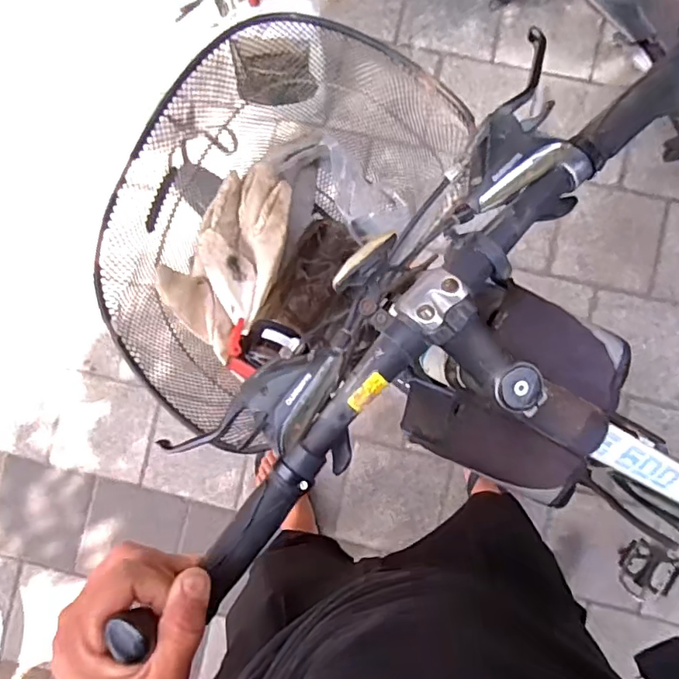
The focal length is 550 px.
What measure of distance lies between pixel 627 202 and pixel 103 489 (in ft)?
4.876

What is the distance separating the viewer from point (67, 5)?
1691mm

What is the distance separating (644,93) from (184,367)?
0.446 metres

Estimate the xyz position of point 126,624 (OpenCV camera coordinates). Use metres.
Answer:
(-0.127, 0.169, 0.319)

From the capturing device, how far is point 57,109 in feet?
5.802

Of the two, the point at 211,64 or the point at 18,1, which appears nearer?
the point at 211,64

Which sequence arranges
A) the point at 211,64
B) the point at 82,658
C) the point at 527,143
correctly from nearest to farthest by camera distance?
the point at 82,658, the point at 527,143, the point at 211,64

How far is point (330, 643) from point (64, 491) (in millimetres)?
1181

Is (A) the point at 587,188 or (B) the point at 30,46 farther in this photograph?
(B) the point at 30,46

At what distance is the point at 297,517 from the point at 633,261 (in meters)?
1.023

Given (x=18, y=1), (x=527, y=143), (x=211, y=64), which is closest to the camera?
(x=527, y=143)

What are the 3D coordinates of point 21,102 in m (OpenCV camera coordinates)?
(-1.029, -0.767, 1.733)

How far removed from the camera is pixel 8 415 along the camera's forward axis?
1347 millimetres

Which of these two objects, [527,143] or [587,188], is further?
[587,188]

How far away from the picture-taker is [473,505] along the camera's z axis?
85.3 cm

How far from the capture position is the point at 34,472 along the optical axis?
133.4 cm

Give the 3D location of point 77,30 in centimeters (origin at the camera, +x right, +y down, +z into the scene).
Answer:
(-84.1, -98.9, 172.6)

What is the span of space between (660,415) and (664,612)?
0.450 metres

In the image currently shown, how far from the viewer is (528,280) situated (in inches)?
53.20

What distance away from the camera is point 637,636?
1.289 m

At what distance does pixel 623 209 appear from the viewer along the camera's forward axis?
136.8 cm

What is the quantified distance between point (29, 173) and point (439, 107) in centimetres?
129.4

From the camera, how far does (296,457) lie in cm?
38.4
